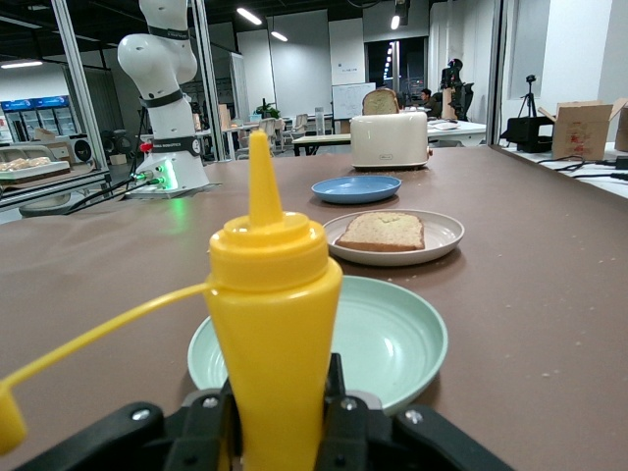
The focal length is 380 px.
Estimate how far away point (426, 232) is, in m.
0.552
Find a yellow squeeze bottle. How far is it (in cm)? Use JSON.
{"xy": [273, 282], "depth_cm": 10.1}
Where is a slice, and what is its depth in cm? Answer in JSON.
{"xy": [383, 231], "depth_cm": 53.5}
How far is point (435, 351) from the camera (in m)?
0.279
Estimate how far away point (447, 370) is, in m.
0.280
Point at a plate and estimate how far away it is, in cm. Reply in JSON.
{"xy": [389, 342], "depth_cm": 30.8}
